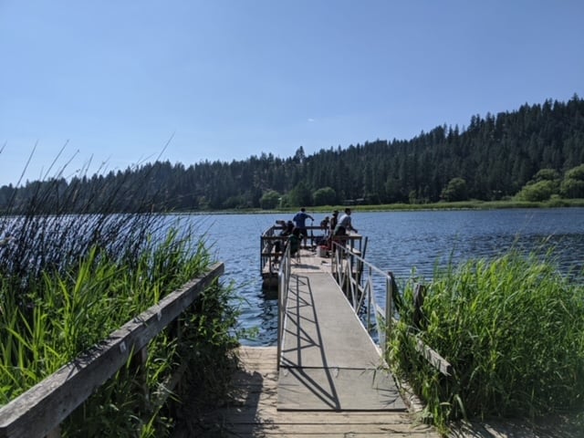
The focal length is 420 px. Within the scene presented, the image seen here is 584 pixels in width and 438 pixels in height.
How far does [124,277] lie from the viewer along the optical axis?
3238 millimetres

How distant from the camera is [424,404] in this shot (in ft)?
12.3

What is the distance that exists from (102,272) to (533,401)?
3658 mm

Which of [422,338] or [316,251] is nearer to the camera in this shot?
[422,338]

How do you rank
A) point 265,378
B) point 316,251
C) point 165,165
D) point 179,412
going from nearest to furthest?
point 179,412, point 265,378, point 165,165, point 316,251

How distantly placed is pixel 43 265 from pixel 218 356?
177 cm

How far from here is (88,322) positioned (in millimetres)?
2162

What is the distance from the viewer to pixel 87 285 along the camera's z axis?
88.1 inches

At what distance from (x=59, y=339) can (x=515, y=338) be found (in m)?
3.61

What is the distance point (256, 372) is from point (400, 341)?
5.71 ft

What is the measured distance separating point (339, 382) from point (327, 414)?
28.2 inches

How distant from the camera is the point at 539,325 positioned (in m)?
3.92

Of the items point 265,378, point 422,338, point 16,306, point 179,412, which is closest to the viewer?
point 16,306

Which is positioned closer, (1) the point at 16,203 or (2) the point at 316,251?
(1) the point at 16,203

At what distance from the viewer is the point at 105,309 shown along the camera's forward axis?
2.42 meters

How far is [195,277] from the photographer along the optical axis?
3.94m

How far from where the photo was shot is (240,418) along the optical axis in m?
3.68

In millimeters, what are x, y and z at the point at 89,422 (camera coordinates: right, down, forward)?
(-961, 969, 1982)

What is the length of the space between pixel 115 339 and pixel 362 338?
14.5 feet

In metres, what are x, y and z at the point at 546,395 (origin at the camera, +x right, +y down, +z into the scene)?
(2.27, 1.58, 3.72)

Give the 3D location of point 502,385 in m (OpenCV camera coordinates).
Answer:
(1.79, 1.42, 3.55)

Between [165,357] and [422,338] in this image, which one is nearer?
[165,357]

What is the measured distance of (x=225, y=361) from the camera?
4.28 meters
